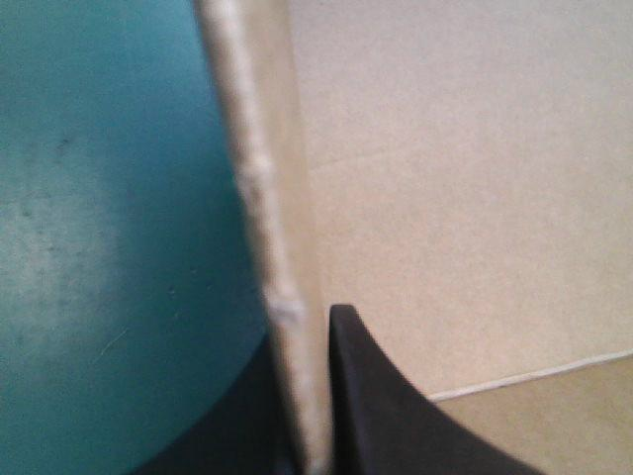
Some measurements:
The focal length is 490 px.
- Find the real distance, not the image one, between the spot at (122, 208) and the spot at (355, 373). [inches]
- It comes to 6.8 inches.
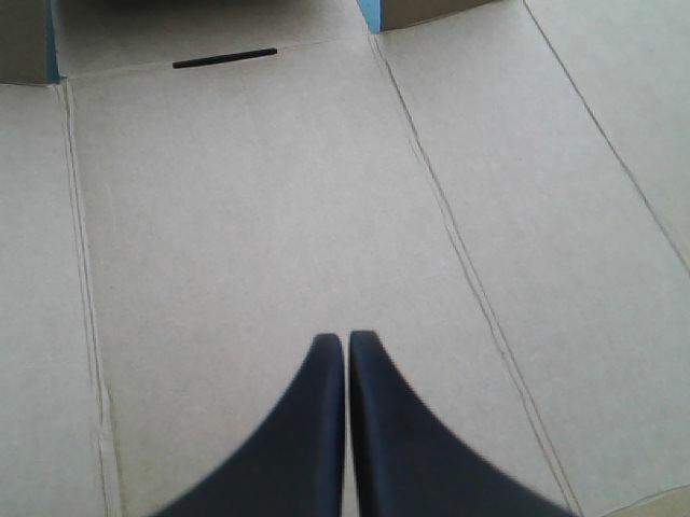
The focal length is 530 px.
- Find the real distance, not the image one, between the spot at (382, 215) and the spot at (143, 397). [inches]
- It comes to 6.1 inches.
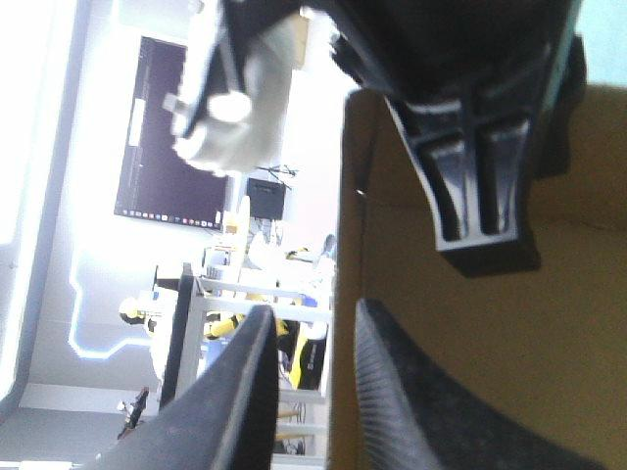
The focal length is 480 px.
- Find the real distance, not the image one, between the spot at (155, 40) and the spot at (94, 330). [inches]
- It comes to 140.7 inches.
